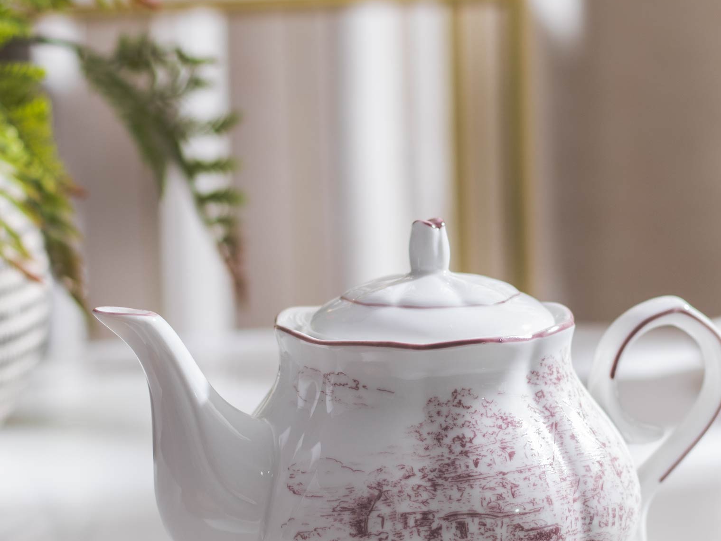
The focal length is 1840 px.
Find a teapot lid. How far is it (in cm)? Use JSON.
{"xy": [430, 303], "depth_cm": 66.3}
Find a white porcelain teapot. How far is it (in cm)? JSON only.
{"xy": [416, 459], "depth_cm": 63.8}
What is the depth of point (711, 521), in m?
0.817
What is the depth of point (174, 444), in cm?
66.0
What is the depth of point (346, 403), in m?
0.652
